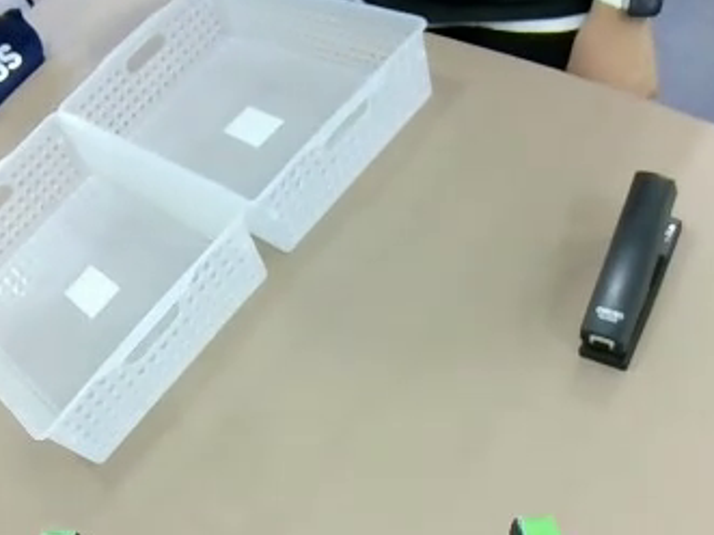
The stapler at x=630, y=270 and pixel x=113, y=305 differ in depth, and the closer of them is the stapler at x=630, y=270.
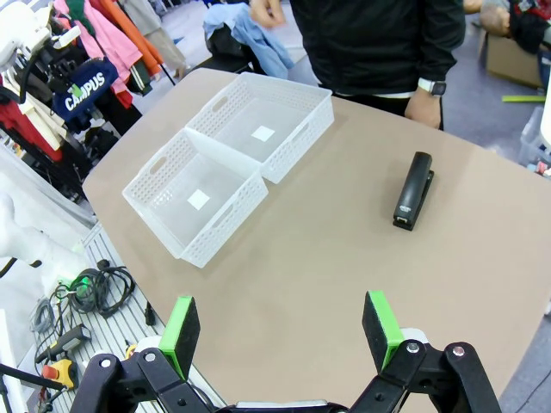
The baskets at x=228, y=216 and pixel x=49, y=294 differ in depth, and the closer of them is the baskets at x=228, y=216.
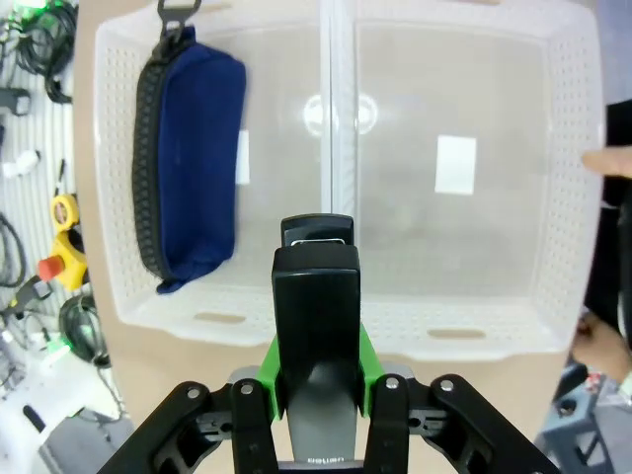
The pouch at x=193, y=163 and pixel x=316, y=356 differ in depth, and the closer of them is pixel x=316, y=356.
